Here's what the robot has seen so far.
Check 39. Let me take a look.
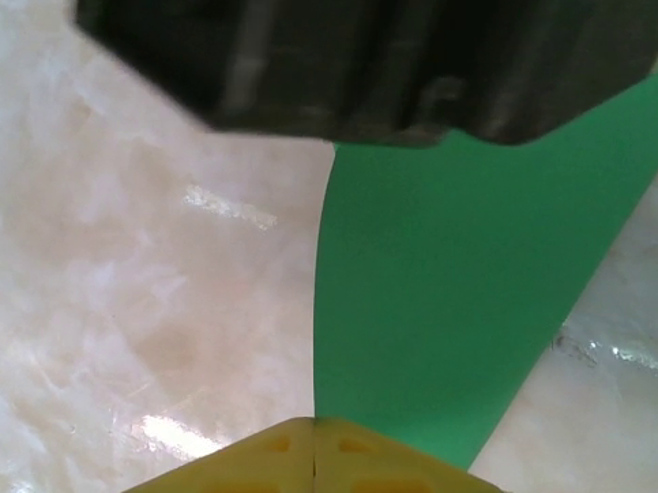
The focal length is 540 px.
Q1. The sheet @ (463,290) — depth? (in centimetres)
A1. approximately 16.8 cm

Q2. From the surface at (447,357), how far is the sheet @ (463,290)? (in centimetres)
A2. approximately 2.2 cm

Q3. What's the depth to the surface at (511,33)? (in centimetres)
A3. approximately 3.7 cm

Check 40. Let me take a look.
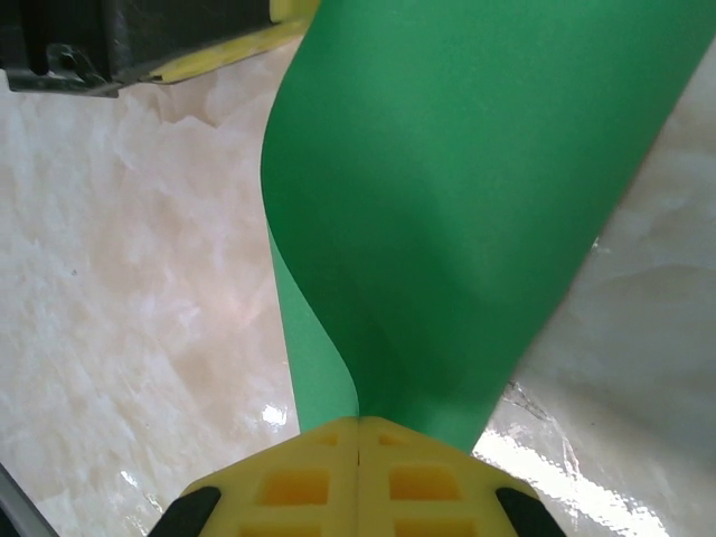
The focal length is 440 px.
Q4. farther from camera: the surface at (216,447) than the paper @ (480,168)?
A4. yes

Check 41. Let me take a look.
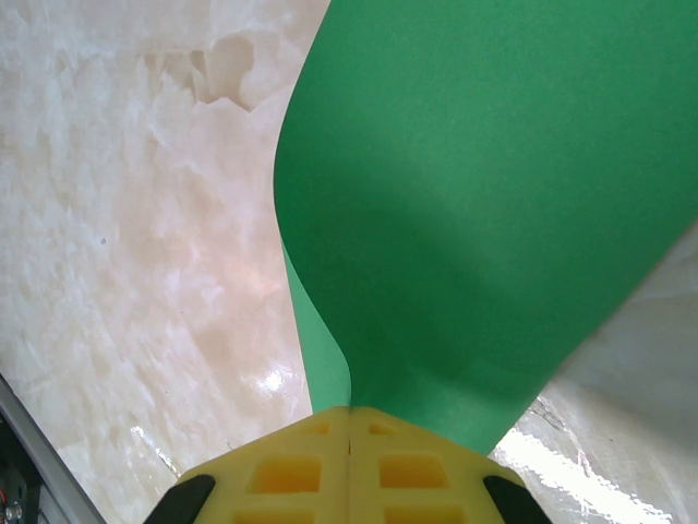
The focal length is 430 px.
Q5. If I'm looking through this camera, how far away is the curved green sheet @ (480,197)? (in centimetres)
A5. approximately 11.1 cm

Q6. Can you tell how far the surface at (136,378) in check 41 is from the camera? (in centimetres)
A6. approximately 23.0 cm

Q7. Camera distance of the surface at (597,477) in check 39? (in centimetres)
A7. approximately 15.5 cm

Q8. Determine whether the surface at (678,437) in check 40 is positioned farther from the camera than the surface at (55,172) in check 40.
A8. no

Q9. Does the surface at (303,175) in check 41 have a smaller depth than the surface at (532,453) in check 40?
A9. no

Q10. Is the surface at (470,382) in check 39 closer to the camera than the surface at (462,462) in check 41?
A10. no

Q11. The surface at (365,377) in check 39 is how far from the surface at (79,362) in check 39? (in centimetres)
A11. approximately 10.9 cm

